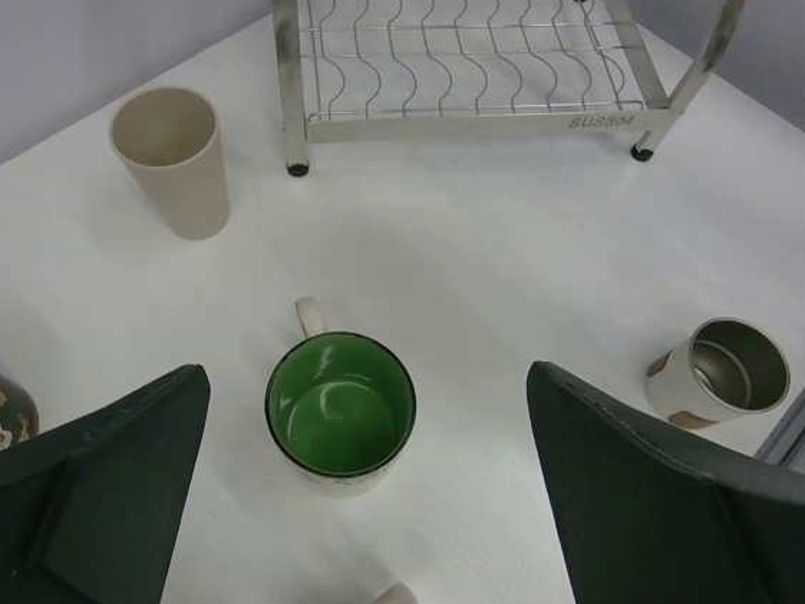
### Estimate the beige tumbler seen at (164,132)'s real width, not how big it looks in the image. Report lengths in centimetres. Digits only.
7.9

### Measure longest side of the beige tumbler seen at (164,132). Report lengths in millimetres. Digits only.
133

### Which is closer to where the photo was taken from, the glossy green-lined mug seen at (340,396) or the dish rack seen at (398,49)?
glossy green-lined mug

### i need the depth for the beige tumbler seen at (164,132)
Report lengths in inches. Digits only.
19.5

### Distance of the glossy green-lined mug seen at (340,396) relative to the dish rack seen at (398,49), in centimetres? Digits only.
43.6

